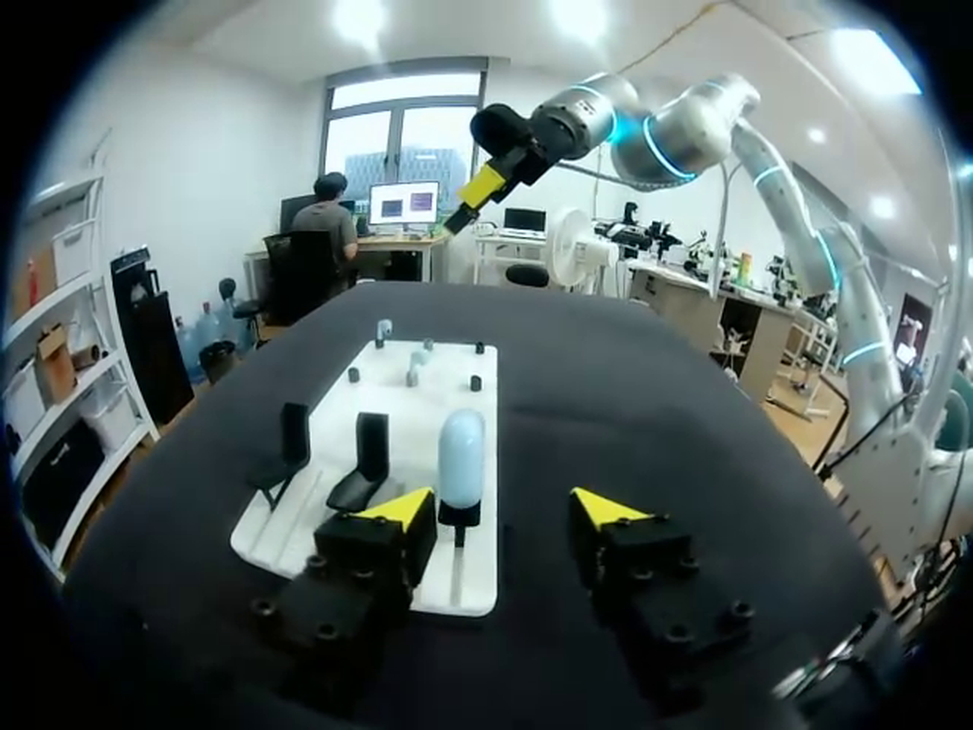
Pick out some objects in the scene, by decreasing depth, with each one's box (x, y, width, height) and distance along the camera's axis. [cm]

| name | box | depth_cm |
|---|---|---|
| computer monitor | [503, 208, 43, 25] | 219.1 |
| computer monitor | [278, 195, 38, 38] | 210.0 |
| computer monitor | [369, 181, 70, 44] | 208.5 |
| black office chair | [505, 265, 45, 24] | 196.0 |
| black office chair | [219, 278, 49, 70] | 163.7 |
| black office chair | [265, 231, 85, 94] | 146.9 |
| white electric fan | [544, 208, 75, 86] | 115.5 |
| white plastic board | [231, 341, 268, 276] | 13.3 |

